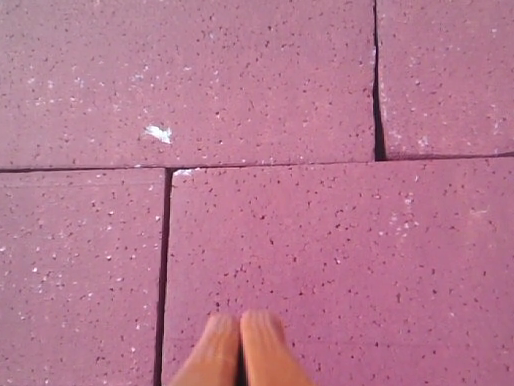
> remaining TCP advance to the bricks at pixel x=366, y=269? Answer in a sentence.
Along the gripper's pointing direction, the bricks at pixel x=366, y=269 lies ahead of the fingertips by 11.7cm.
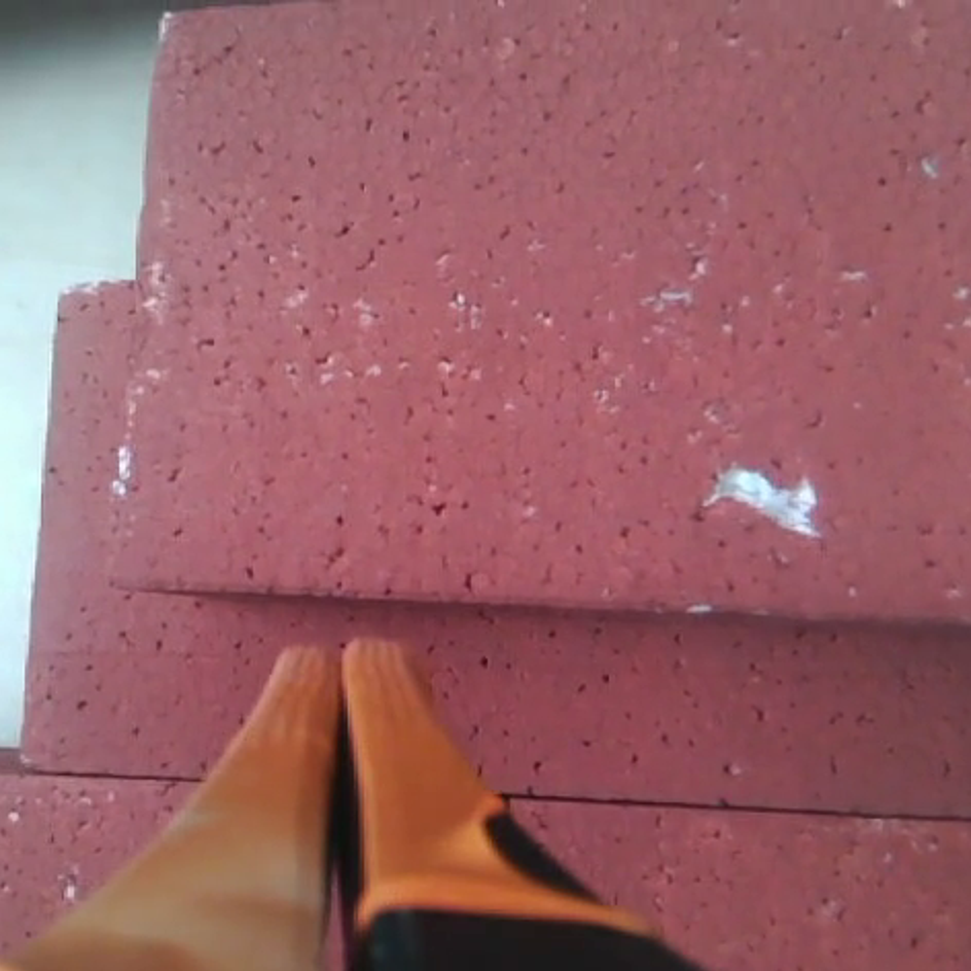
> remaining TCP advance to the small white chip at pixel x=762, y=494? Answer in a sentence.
Along the gripper's pointing direction, the small white chip at pixel x=762, y=494 lies ahead of the fingertips by 5.7cm.
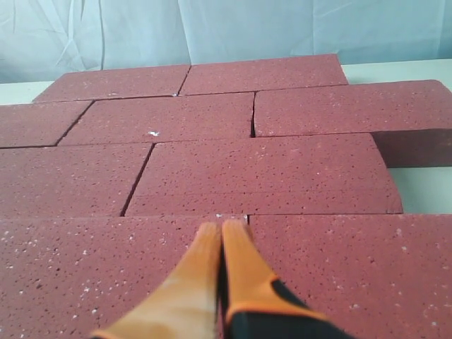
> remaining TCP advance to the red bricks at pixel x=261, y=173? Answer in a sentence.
Along the gripper's pointing direction, the red bricks at pixel x=261, y=173 lies ahead of the fingertips by 20.6cm.
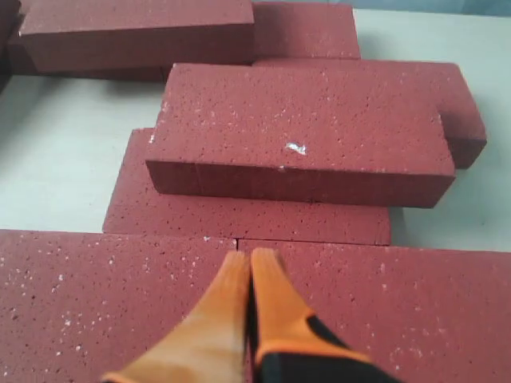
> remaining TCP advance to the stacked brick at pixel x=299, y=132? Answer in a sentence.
Along the gripper's pointing direction, the stacked brick at pixel x=299, y=132 lies ahead of the fingertips by 20.9cm.
